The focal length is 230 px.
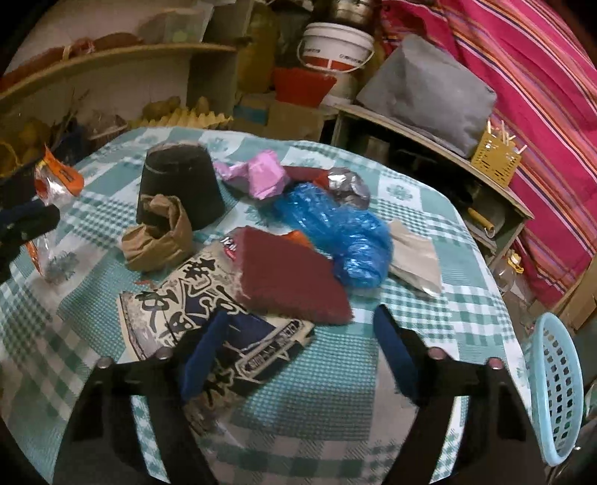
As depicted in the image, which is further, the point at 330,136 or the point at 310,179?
the point at 330,136

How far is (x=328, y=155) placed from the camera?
0.37 metres

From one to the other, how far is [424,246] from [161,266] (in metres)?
0.24

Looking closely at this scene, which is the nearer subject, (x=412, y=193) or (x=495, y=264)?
(x=412, y=193)

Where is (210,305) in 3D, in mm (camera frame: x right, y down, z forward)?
(-52, 35, 123)

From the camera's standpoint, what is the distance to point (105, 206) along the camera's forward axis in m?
0.20

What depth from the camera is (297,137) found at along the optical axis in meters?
0.64

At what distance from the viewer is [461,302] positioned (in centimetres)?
19.2

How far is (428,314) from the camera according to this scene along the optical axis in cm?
17.7

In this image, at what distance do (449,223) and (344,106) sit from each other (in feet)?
1.91

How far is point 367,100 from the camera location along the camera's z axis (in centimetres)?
76.4

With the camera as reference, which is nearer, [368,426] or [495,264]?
[368,426]

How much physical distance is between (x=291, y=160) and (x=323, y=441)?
0.36 metres

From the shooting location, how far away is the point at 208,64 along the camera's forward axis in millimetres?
599

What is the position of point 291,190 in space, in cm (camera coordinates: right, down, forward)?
(-0.8, -5.4, 22.3)

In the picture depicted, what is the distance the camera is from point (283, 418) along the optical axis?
10.2 centimetres

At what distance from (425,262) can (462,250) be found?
127 millimetres

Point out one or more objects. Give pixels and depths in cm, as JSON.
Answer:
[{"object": "dark cup", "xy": [178, 187], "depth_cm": 15.9}, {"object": "printed packet", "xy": [249, 334], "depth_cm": 12.1}, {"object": "beige wrapper", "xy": [414, 257], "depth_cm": 19.5}]
